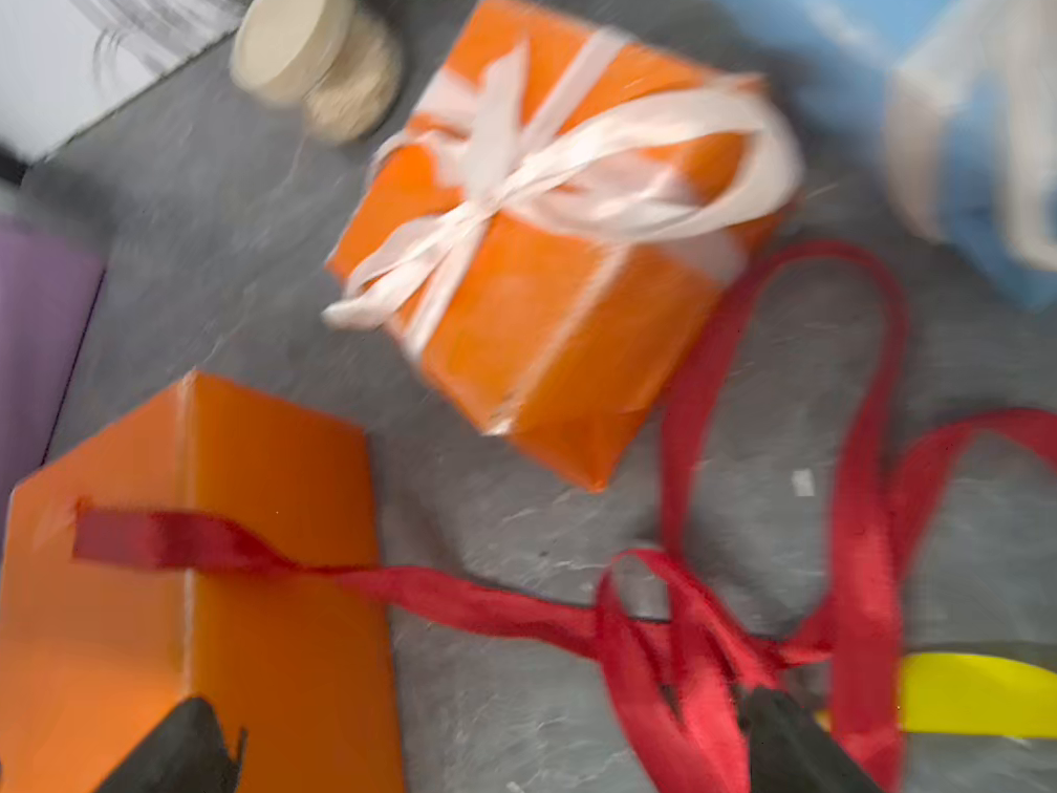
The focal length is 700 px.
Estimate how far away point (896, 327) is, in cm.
24.3
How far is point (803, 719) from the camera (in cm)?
8.5
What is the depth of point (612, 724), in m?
0.26
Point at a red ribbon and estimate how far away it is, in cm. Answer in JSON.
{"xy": [681, 662], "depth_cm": 24.8}
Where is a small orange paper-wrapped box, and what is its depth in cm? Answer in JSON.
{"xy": [589, 173], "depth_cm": 23.1}
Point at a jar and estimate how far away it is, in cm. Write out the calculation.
Pixel: (317, 55)
Edge pixels: (251, 3), (393, 99)
Size in the image = √((393 - 251)² + (99 - 3)²) = 171 px
True size ≈ 9.9 cm
Distance from the camera = focal length · true size / size in the image = 700 · 9.9 / 171 = 40.5 cm
